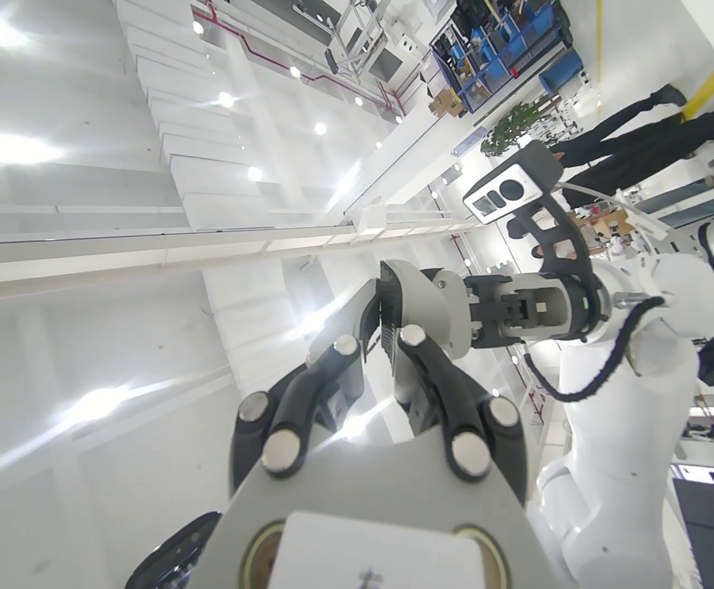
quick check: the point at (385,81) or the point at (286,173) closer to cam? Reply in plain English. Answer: Of the point at (385,81) and the point at (286,173), the lower depth value goes to the point at (286,173).
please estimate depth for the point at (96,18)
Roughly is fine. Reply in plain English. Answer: The point at (96,18) appears at a camera distance of 3.5 metres.
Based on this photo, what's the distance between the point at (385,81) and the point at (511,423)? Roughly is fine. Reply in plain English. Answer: The segment joining the point at (385,81) and the point at (511,423) has a length of 7.7 metres.
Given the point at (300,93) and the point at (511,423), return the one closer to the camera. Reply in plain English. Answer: For the point at (300,93) versus the point at (511,423), closer to the camera is the point at (511,423).
